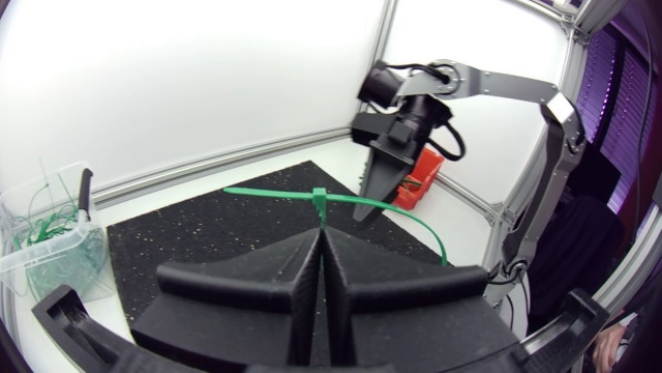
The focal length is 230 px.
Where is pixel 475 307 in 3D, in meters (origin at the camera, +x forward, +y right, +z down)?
(0.036, 0.033, 0.030)

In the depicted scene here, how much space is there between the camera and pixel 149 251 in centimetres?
33.0

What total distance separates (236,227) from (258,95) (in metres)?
0.370

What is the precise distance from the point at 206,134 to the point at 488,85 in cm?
62.2

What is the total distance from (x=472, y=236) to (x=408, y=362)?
0.723 m

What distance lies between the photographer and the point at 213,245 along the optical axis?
392 millimetres

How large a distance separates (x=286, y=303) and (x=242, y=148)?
0.670m

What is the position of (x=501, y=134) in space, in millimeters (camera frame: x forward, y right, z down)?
(615, 606, -118)

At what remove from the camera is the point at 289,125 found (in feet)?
2.536

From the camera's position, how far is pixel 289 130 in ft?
2.574

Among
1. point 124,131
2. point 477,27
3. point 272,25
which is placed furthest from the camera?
point 477,27

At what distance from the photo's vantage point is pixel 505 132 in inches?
23.69

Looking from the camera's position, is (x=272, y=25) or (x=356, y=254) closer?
(x=356, y=254)

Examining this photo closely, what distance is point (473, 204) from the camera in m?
0.718

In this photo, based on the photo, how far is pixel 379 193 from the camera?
0.880 ft

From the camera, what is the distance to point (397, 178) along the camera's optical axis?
257 mm

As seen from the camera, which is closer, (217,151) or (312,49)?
(217,151)
